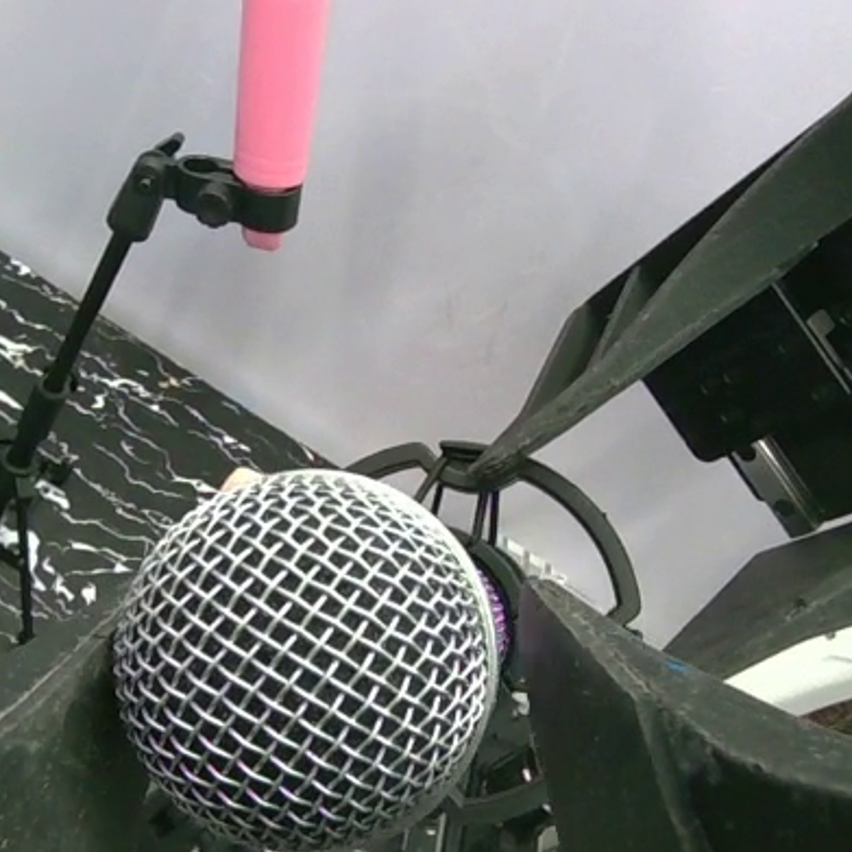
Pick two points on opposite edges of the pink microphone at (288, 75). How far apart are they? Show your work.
Physical span ≈ 3.2 cm
Edge pixels: (241, 72), (319, 77)
Span in the image = √((319 − 241)² + (77 − 72)²) = 78 px
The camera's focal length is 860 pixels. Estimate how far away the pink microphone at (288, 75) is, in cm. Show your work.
Depth = focal length × physical span ÷ span in the image = 860 × 3.2 ÷ 78 = 35.3 cm
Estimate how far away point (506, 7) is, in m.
0.576
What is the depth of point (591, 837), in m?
0.107
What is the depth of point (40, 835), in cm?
8.8
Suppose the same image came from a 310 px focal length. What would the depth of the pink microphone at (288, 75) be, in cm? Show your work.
Depth = focal length × physical span ÷ span in the image = 310 × 3.2 ÷ 78 = 12.7 cm
